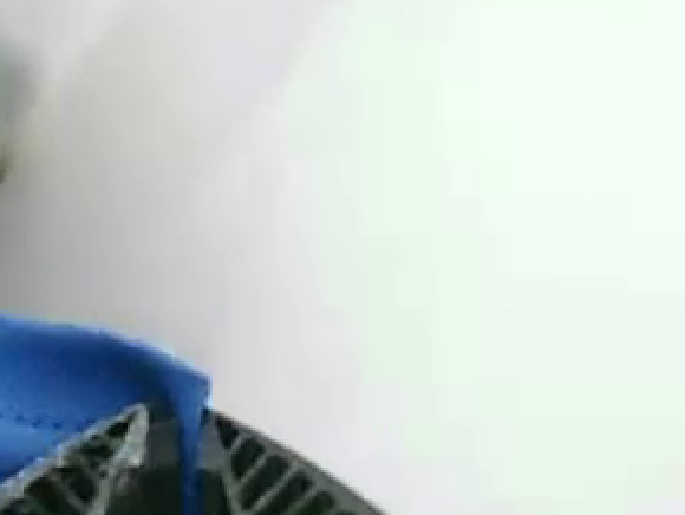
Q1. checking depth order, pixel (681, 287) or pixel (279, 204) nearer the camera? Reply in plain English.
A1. Looks like pixel (681, 287).

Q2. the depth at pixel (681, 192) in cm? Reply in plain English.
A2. 72.5 cm or so.

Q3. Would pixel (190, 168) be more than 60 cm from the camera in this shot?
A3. Yes.

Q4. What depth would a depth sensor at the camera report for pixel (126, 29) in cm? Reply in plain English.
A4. The camera is 138.6 cm from pixel (126, 29).

